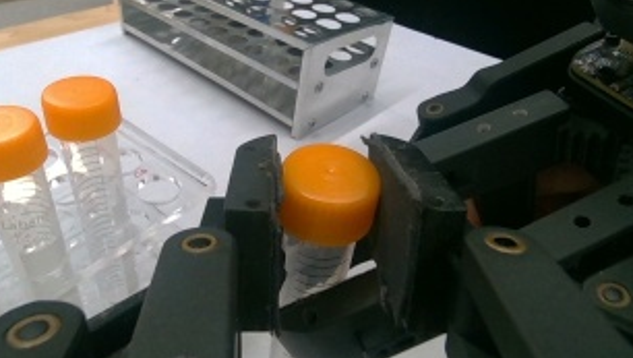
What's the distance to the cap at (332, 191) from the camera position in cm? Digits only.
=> 9
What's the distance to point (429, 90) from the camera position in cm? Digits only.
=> 42
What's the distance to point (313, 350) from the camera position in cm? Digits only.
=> 10
